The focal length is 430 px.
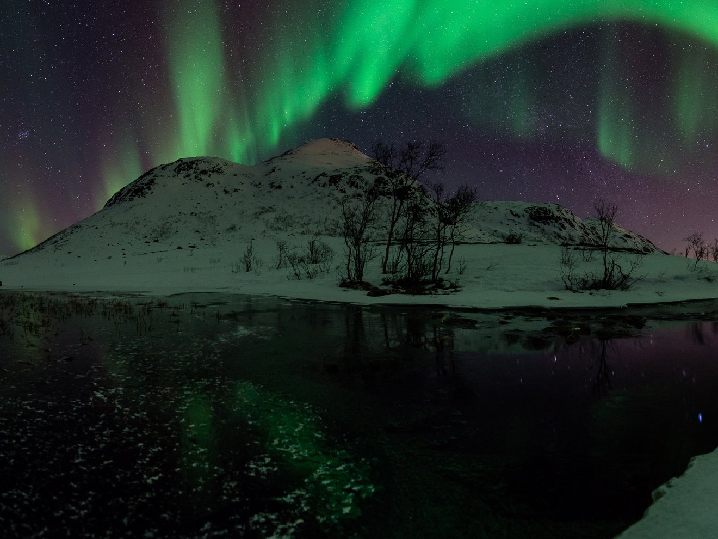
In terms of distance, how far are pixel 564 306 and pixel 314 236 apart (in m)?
29.8

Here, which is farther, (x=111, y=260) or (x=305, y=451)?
(x=111, y=260)

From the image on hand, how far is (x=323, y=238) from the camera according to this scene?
160 feet

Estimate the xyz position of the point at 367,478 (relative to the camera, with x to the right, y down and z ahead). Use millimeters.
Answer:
(108, 2097, 4340)

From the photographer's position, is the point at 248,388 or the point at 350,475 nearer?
the point at 350,475

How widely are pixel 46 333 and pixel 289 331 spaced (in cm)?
636

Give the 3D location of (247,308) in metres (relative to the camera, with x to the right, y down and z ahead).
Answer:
(-4.70, 1.70, 19.52)

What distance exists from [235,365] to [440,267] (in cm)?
2283

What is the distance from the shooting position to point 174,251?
167 ft

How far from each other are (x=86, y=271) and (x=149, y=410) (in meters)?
43.2

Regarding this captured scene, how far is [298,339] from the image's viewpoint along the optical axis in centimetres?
1203

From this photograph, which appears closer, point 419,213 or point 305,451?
point 305,451

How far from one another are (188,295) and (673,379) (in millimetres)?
23621

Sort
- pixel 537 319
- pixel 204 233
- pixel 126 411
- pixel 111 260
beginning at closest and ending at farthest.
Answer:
1. pixel 126 411
2. pixel 537 319
3. pixel 111 260
4. pixel 204 233

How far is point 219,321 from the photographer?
50.3 ft

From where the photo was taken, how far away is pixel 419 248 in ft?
106

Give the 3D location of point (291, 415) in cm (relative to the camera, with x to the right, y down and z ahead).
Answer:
(-90, 204, 620)

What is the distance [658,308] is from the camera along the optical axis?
19.3 meters

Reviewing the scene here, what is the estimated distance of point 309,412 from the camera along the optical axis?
20.6ft

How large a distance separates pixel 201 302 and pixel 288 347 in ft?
40.7

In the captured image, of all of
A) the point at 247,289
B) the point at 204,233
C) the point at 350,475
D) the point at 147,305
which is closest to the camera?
the point at 350,475

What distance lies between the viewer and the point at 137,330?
13290 mm

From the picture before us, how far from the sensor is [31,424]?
5.93 m
